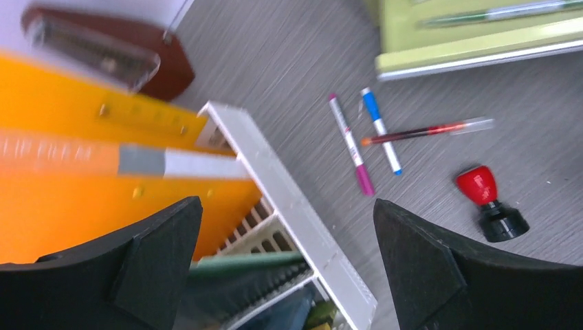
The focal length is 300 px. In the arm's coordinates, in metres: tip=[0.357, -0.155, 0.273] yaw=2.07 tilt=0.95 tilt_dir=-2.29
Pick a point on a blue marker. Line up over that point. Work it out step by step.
Blue marker: pixel (369, 100)
Spot straight below the gripper: (374, 180)
Offset right in the picture ≈ -0.004 m
Offset up in the picture ≈ 0.100 m
Picture right, in the arm's axes = (cos(yaw), sin(yaw)) = (cos(2.07), sin(2.07)) = (-0.479, 0.878)
Picture up, in the arm's axes = (-sin(yaw), cos(yaw)) = (-0.878, -0.479)
Move = offset right · picture right + offset up · picture up = -0.004 · (-0.479, 0.878) + 0.100 · (-0.878, -0.479) = (-0.086, -0.051) m
Target = tip + move = (0.357, -0.155) + (-0.086, -0.051) = (0.271, -0.206) m
Length of the move = √((-0.086)² + (-0.051)²) = 0.100 m
Lined up before moving (within 0.02 m)? 0.100 ≥ 0.02, so no
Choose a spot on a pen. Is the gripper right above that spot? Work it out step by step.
Pen: pixel (365, 183)
Spot straight below the gripper: (374, 180)
Offset right in the picture ≈ -0.010 m
Offset up in the picture ≈ -0.005 m
Picture right, in the arm's axes = (cos(yaw), sin(yaw)) = (cos(2.07), sin(2.07)) = (-0.479, 0.878)
Picture up, in the arm's axes = (-sin(yaw), cos(yaw)) = (-0.878, -0.479)
Move = offset right · picture right + offset up · picture up = -0.010 · (-0.479, 0.878) + (-0.005) · (-0.878, -0.479) = (0.009, -0.006) m
Target = tip + move = (0.357, -0.155) + (0.009, -0.006) = (0.366, -0.161) m
Length of the move = √(0.009² + (-0.006)²) = 0.011 m
Lined up (within 0.02 m)? 0.011 < 0.02, so yes
